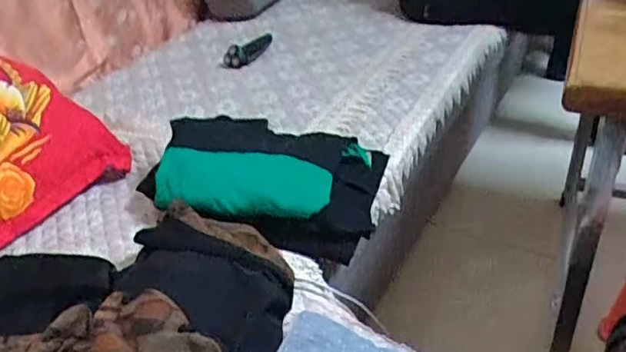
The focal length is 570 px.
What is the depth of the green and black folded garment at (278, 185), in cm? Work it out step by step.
Opposite edges: (139, 182), (372, 231)
True size ≈ 36.8 cm
Size in pixels = √((372 − 139)² + (231 − 182)²) = 238 px
Distance = focal length × true size ÷ size in pixels = 570 × 36.8 ÷ 238 = 88.1 cm
